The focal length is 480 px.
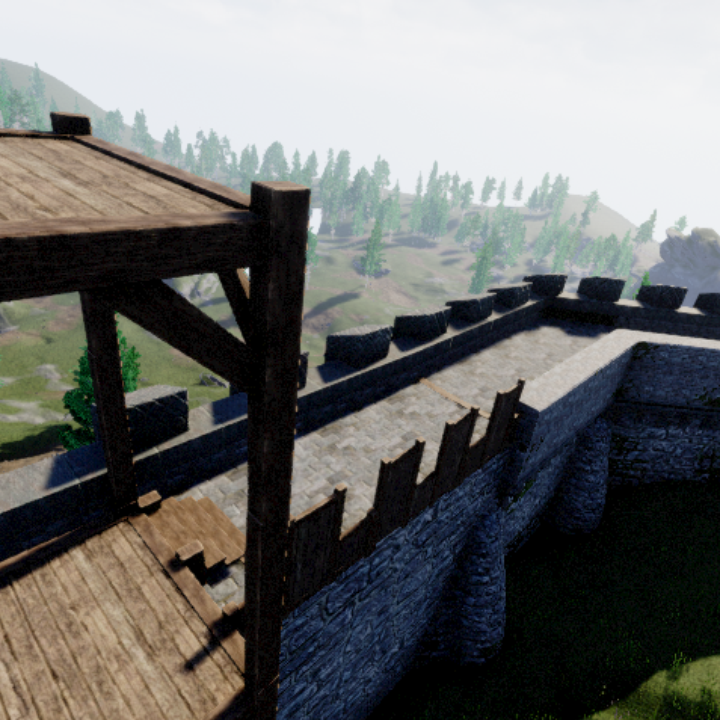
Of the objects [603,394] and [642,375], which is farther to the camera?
[642,375]

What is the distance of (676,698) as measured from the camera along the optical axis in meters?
13.4

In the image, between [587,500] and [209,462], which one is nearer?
[209,462]

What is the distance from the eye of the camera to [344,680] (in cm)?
1131

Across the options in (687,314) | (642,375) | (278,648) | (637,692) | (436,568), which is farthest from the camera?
(687,314)

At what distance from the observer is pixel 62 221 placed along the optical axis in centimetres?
263

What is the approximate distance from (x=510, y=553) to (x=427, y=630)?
5888mm

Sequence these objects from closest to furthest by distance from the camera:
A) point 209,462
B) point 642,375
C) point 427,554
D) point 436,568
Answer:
point 209,462 → point 427,554 → point 436,568 → point 642,375

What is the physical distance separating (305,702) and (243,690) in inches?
204

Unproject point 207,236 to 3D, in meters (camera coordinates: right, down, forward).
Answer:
(-0.92, -0.76, 3.03)

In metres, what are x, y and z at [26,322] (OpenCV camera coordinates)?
(-48.63, -5.46, 73.77)

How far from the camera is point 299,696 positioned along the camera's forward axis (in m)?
9.82

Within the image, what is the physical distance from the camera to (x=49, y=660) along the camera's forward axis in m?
6.23

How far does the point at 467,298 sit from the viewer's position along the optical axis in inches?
677

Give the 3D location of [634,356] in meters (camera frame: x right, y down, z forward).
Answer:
(10.47, -0.10, 17.79)

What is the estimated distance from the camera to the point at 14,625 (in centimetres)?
657

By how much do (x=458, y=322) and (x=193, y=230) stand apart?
47.9 ft

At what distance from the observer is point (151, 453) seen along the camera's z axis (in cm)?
922

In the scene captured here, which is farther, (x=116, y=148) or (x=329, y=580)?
(x=329, y=580)

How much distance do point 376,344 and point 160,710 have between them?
9150 millimetres

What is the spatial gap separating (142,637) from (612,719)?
1404cm

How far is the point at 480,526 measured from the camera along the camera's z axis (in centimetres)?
1369

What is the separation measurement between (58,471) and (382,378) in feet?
25.7
